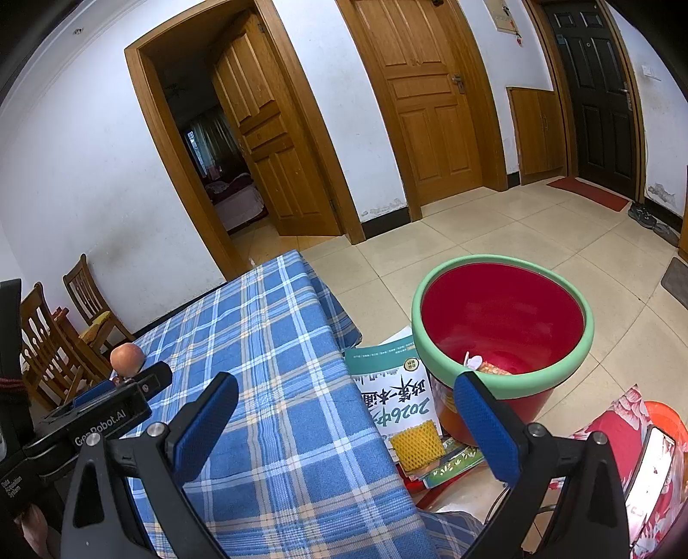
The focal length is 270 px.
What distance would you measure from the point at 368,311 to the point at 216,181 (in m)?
3.611

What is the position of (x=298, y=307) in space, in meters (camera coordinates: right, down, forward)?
(-0.067, 0.012, 0.374)

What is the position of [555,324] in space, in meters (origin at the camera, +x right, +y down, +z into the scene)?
(0.318, 0.039, 0.305)

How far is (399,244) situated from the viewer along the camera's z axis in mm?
1565

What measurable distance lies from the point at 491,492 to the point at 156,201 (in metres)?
2.061

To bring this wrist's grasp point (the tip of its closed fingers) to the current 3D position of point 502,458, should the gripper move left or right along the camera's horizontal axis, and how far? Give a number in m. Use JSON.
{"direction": "right", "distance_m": 0.049}

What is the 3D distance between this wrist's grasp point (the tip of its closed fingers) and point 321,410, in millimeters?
126

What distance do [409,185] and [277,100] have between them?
1090 millimetres

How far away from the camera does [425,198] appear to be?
6.218 ft

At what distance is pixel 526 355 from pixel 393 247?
1231 mm

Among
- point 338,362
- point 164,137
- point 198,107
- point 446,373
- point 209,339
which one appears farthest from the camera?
point 198,107

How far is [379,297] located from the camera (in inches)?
48.62

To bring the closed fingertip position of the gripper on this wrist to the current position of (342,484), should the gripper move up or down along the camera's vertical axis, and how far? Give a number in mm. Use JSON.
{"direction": "down", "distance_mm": 109}

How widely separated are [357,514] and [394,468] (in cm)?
4.7

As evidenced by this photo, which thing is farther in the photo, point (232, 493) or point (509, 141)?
point (509, 141)

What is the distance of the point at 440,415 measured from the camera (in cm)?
39.7

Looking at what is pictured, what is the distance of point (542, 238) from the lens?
1.157 m

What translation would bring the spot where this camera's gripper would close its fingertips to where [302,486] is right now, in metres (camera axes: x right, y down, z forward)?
(-0.036, 0.118, 0.047)

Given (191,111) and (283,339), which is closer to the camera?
(283,339)

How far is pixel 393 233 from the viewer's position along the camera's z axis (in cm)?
170.9

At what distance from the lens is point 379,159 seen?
4.856ft

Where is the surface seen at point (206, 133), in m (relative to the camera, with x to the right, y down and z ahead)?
(-2.036, -2.438, 2.917)

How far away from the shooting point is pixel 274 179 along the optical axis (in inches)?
76.73

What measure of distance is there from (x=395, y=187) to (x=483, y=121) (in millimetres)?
1006

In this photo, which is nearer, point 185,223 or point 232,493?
point 232,493

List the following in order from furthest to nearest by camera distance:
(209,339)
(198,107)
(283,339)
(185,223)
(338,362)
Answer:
(198,107)
(185,223)
(209,339)
(283,339)
(338,362)

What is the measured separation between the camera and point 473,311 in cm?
41.2
